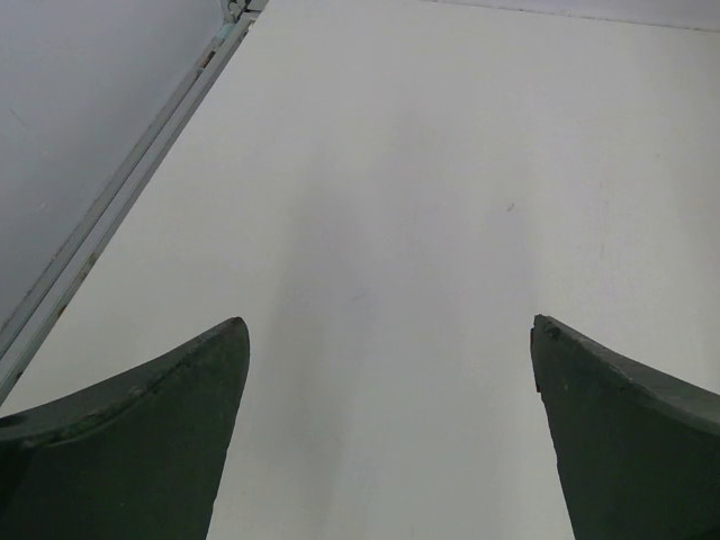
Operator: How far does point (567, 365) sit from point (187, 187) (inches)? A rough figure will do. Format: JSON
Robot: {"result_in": 11}
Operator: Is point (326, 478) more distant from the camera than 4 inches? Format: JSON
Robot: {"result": true}
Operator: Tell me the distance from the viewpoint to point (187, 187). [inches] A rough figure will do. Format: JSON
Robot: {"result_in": 13}
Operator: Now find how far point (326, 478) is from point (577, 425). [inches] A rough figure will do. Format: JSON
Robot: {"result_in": 6}
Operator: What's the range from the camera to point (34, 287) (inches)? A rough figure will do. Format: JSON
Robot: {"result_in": 13}
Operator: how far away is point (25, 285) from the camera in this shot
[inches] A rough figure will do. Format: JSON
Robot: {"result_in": 13}
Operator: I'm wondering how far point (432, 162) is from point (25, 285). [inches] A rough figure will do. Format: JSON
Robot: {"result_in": 11}
